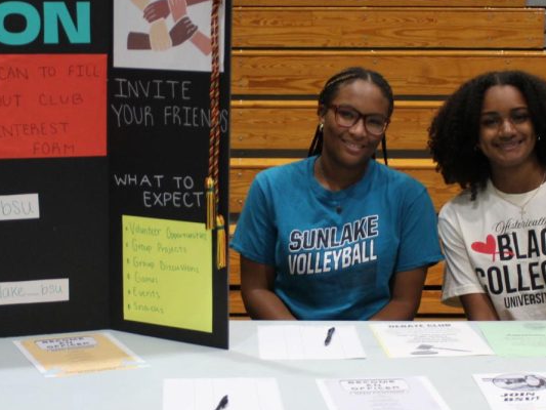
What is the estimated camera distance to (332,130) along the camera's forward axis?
96.4 inches

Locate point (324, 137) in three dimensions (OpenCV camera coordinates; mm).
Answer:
(109, -143, 2511)

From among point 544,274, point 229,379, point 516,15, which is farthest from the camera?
point 516,15

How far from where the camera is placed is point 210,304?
219 cm

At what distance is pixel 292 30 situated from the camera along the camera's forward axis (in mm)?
5695

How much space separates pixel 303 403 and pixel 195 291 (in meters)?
0.39

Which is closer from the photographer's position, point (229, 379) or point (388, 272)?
point (229, 379)

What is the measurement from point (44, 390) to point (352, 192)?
2.79ft

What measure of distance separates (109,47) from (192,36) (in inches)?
7.6

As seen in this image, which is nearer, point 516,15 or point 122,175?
point 122,175

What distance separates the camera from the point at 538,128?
2.50 metres

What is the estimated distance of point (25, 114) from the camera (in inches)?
85.8

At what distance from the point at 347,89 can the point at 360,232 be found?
11.9 inches

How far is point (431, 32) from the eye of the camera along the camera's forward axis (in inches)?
224

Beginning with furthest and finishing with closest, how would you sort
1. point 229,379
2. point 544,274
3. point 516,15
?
point 516,15, point 544,274, point 229,379

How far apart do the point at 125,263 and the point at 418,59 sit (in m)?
3.38

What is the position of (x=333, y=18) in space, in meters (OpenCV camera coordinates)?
(0.29, -0.90, 5.70)

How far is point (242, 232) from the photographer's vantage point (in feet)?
8.32

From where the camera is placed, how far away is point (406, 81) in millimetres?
5431

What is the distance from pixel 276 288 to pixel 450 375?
61 cm

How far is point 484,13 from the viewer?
18.7 ft

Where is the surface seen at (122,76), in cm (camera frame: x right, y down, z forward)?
(-28, -24, 222)

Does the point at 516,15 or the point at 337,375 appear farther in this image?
the point at 516,15
